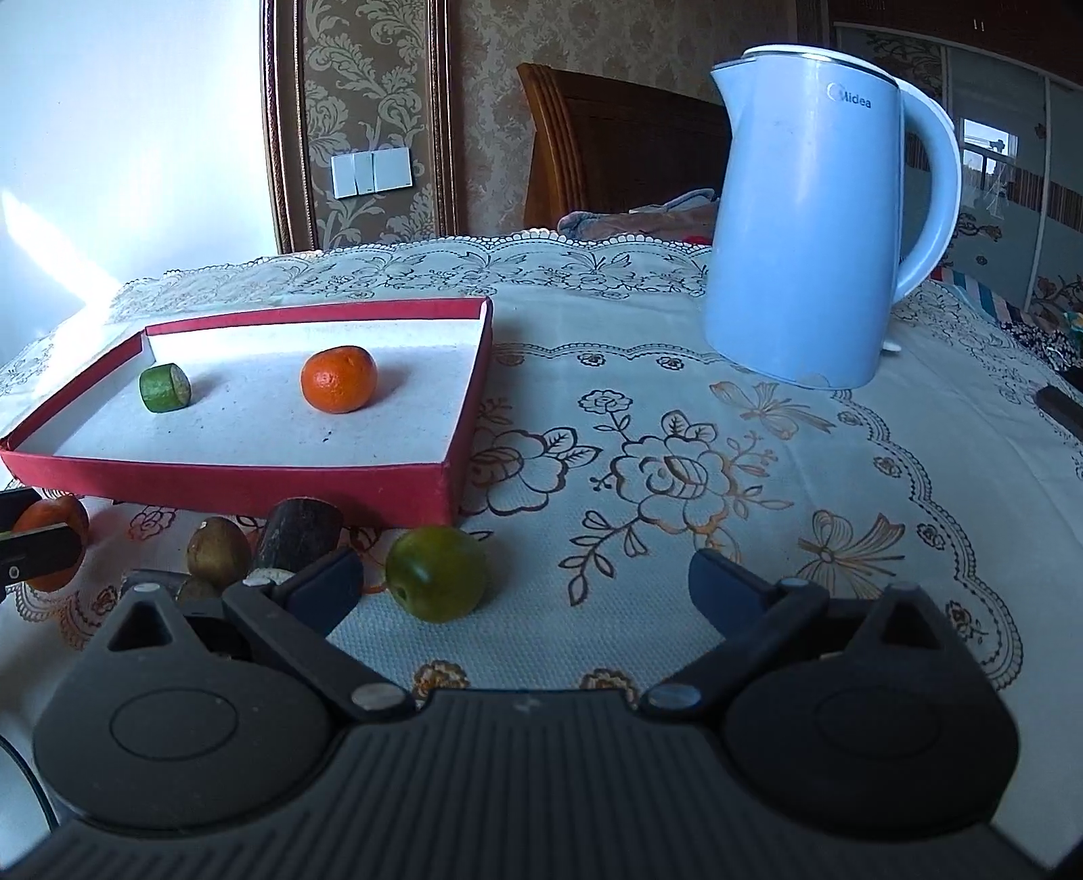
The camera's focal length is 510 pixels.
Scanning the photo bottom row first and moving up, which gets encountered earlier, the pale blue kettle or the green fruit at <434, 569>?

the green fruit

Counting sideways only, which of the green fruit at <434, 569> or the pale blue kettle sits farther from the right side of the frame?

the green fruit

Would the green fruit at <434, 569> need a longer hook than the pale blue kettle to pull it in to the camera?

no

From the camera's view, the space between the pale blue kettle and the green fruit at <434, 569> lies on which side of the pale blue kettle, right or left?

left

